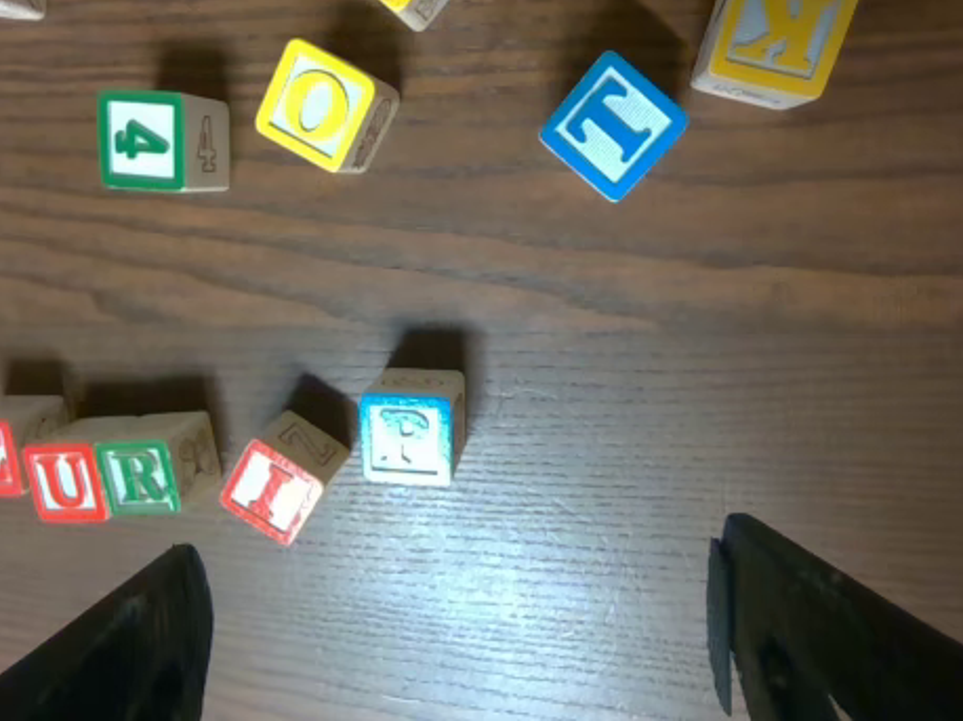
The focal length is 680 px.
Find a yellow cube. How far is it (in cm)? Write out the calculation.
Location: (783, 13)
Edges: (713, 13), (837, 53)
Span in the image = √((837 − 713)² + (53 − 13)²) = 130 px
True span ≈ 3.3 cm
Depth = focal length × true span ÷ span in the image = 680 × 3.3 ÷ 130 = 17.3 cm
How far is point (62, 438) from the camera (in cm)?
25.2
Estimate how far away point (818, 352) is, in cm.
21.9
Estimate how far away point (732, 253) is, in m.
0.217
